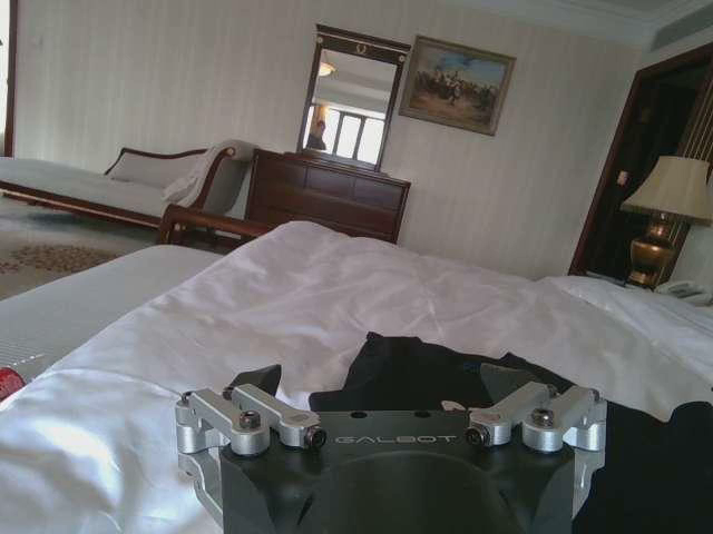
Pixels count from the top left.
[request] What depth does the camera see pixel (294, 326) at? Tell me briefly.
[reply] 0.69 m, roughly.
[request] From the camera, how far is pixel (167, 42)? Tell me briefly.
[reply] About 3.40 m from the camera.
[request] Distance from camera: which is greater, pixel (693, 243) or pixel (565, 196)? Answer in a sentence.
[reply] That's pixel (565, 196).
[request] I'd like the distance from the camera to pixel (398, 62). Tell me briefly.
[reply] About 3.38 m from the camera.
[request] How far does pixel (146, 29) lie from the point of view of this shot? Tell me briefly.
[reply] Approximately 3.38 m.
